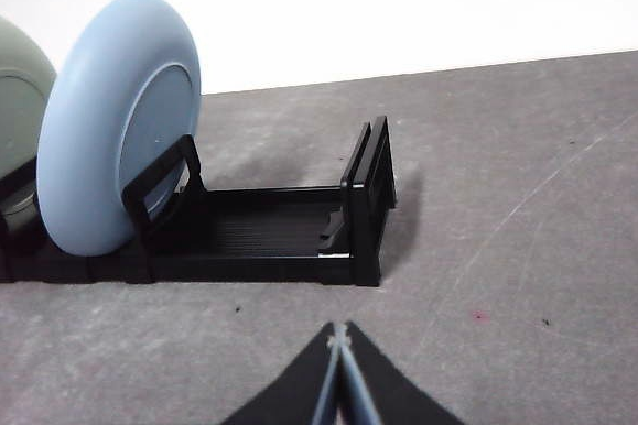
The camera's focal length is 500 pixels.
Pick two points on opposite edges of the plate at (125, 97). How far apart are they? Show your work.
Real size ≈ 17.4 cm
Opposite edges: (48, 232), (178, 15)
Size in pixels = √((178 - 48)² + (232 - 15)²) = 253 px
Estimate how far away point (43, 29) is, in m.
0.812
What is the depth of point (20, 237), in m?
0.414
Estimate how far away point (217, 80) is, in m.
0.811
